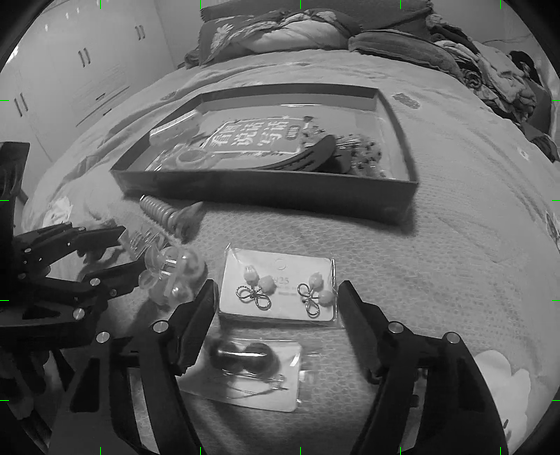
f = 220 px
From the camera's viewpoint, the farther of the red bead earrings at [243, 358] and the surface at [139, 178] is the surface at [139, 178].
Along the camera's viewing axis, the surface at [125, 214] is 19 centimetres out.
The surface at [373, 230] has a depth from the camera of 14 centimetres.
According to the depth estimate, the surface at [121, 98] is 153 centimetres from the camera.
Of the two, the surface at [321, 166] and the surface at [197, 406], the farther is the surface at [321, 166].
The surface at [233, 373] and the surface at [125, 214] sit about 20 centimetres from each other.
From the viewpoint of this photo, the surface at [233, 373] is 9 centimetres away.
